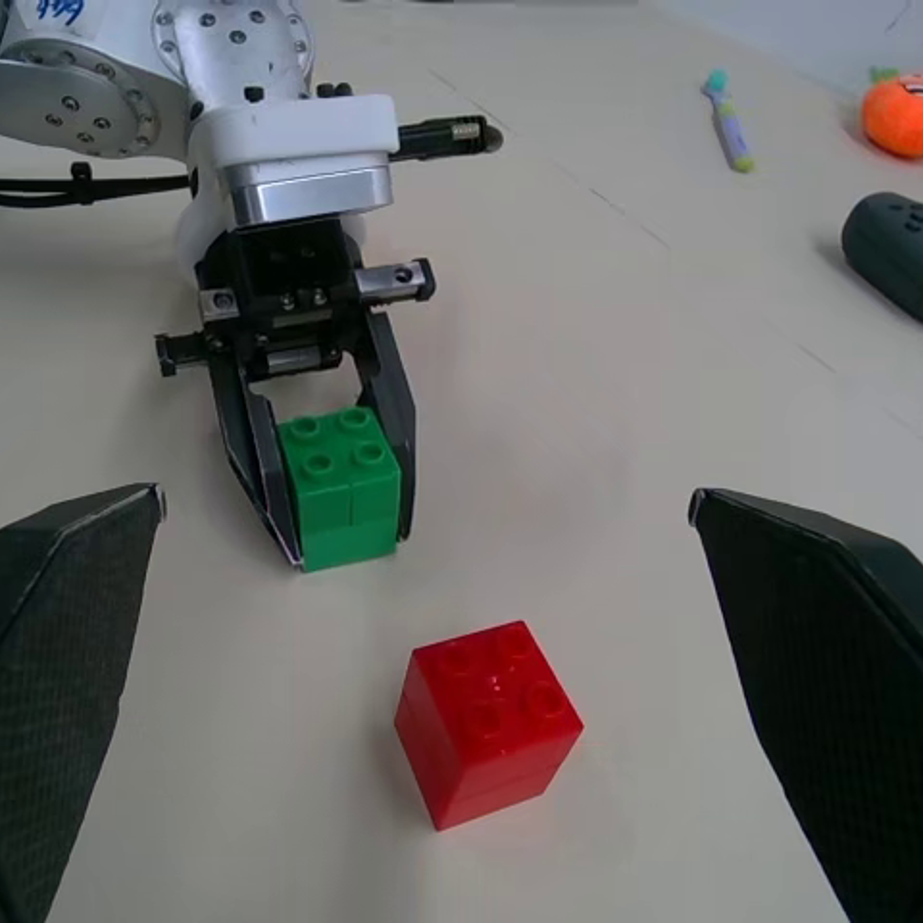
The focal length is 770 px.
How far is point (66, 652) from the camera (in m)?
0.071
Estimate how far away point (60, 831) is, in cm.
6.9
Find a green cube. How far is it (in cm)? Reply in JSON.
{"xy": [343, 477], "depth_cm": 21.8}
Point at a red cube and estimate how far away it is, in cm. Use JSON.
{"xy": [485, 723], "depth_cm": 16.8}
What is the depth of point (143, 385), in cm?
28.8
